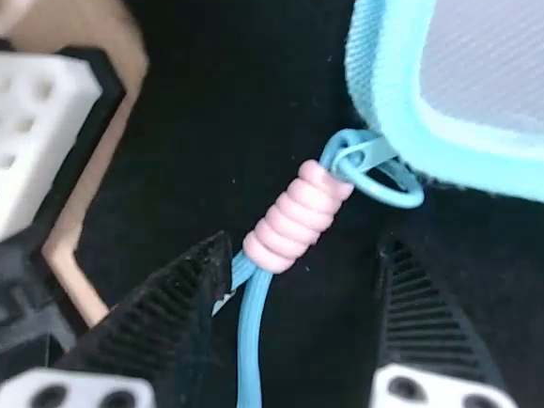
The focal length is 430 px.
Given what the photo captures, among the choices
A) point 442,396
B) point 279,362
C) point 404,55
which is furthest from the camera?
point 279,362

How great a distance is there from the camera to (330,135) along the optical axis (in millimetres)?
124

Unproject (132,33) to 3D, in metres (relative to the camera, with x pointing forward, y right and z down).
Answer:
(0.120, -0.040, -0.049)

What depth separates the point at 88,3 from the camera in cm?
11.9

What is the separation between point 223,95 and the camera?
12.3 centimetres

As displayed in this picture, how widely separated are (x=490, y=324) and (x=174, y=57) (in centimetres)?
12.5

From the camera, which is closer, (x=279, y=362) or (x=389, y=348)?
(x=389, y=348)

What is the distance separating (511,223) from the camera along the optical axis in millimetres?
127

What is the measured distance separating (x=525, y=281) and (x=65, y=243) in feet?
0.470

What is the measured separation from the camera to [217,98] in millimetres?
123

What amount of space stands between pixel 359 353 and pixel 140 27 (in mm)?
120

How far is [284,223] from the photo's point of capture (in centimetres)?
12.1

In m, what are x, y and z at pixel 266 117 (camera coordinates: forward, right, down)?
(0.123, -0.002, -0.025)

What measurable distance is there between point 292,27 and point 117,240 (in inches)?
3.30

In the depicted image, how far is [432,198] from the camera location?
0.126m

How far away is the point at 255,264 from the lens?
129 millimetres

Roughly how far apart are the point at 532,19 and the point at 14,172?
0.475 feet

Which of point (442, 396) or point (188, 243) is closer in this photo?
point (442, 396)

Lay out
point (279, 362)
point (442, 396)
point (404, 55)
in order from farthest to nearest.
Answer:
point (279, 362)
point (404, 55)
point (442, 396)

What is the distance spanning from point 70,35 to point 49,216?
55 millimetres

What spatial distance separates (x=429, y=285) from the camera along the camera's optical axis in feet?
0.340

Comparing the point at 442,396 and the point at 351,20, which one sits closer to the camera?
the point at 442,396

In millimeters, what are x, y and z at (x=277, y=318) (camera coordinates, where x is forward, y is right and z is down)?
(140, 2, 37)
